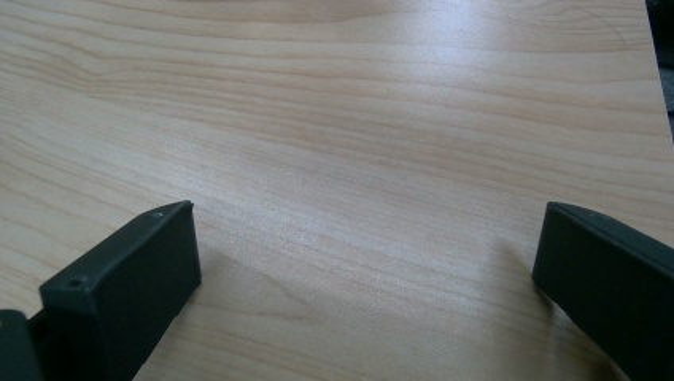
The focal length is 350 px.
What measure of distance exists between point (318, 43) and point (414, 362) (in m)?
0.12

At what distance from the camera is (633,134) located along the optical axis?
11.9cm

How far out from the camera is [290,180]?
110mm

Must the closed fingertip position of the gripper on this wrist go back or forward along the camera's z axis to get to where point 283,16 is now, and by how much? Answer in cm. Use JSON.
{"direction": "forward", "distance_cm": 3.4}

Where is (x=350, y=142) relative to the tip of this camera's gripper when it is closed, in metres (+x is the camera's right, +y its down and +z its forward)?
(-0.004, -0.023, 0.004)

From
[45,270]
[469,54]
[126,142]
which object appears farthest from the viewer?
[469,54]

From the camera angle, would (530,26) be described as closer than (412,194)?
No

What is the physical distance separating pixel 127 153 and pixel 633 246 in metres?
0.14

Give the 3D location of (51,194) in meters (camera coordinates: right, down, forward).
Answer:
(-0.089, 0.001, 0.107)

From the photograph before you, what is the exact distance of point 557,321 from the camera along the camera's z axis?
91 mm

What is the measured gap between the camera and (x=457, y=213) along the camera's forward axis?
0.10 meters

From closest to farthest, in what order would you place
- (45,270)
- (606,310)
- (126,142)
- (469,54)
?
(606,310), (45,270), (126,142), (469,54)

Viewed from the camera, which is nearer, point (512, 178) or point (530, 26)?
point (512, 178)

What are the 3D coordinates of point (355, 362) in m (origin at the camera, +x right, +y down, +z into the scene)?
(0.005, 0.043, 0.086)

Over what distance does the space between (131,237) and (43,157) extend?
0.256 ft

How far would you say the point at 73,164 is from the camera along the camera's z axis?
0.367 feet

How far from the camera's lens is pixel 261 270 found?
0.10 meters

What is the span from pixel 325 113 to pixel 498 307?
81 millimetres

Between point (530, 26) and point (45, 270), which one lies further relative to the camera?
point (530, 26)

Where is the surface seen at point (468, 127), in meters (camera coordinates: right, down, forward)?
(0.046, -0.022, 0.120)

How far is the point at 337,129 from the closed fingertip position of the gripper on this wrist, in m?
0.03

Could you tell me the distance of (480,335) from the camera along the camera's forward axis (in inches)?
3.51

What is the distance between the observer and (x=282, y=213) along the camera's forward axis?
0.10m

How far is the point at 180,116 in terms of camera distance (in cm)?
12.1

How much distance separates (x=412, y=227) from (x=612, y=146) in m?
0.08

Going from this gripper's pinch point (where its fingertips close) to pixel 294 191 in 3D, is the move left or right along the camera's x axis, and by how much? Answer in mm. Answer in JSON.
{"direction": "left", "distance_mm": 22}
